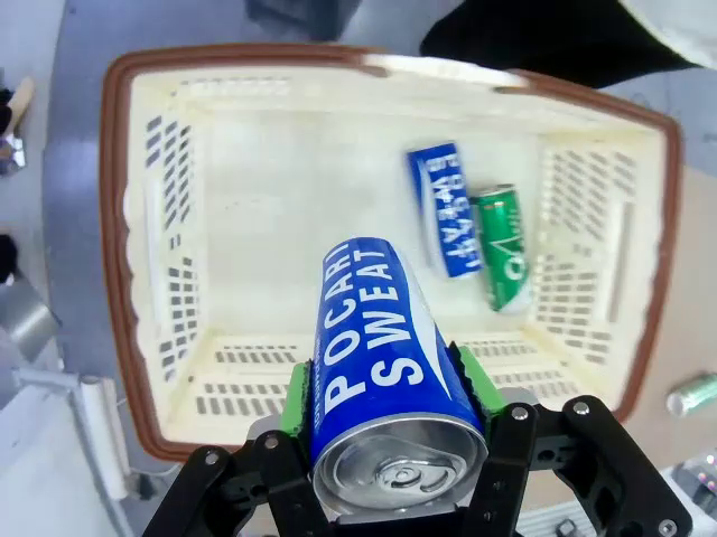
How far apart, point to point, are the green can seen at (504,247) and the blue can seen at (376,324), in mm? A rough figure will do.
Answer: 291 millimetres
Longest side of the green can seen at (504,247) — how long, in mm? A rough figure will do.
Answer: 115 millimetres
